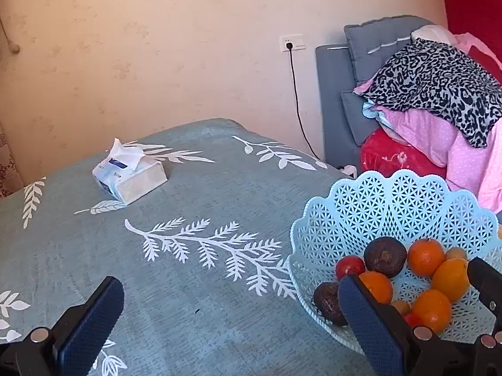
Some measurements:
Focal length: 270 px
Which way, right or left in the camera view, would the orange seen at 378,284 need to slide to close the horizontal gap with the tissue pack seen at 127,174?
=> left
If a depth image from this camera shows near things brighter, would the red tomato seen at 351,264 appear darker than the tissue pack?
=> no
If the red tomato seen at 351,264 gets picked up only if it is not farther from the camera than the tissue pack, does the red tomato seen at 351,264 get picked up?
=> yes
Of the two upright gridlines in a rule-of-thirds overlay, which one, left or right, is closer to the orange seen at 378,284?
=> right
As a diptych made by cutting this image in two, which panel shows the tissue pack, right or left?
=> left
